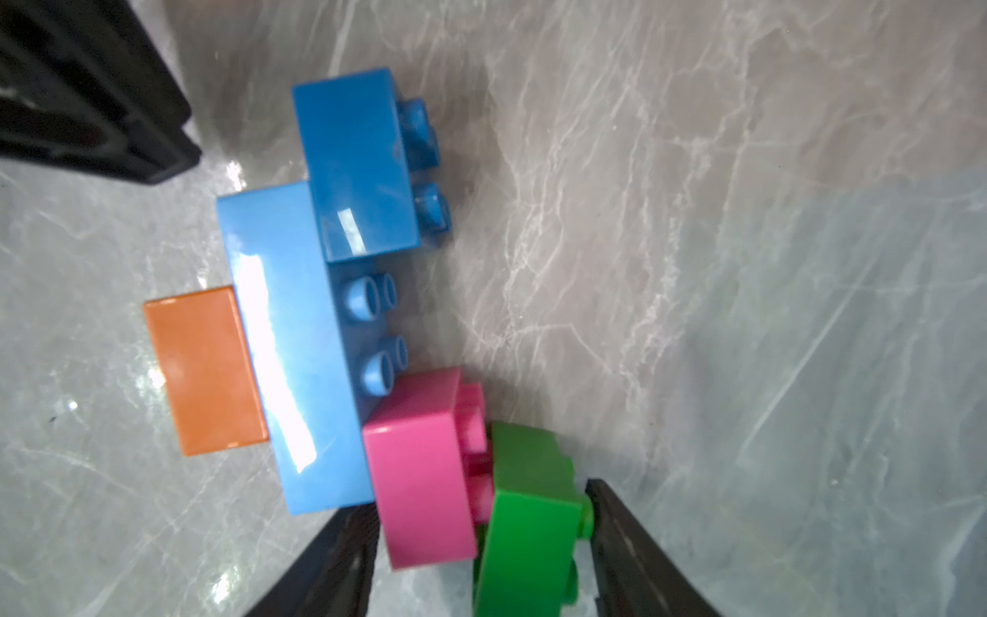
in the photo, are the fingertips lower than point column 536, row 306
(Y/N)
Y.
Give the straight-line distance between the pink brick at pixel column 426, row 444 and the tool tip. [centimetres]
Distance is 3.5 cm.
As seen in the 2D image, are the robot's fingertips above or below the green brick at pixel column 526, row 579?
The robot's fingertips appear above the green brick at pixel column 526, row 579 in the 2D image.
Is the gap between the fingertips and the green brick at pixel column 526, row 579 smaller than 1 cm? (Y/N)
N
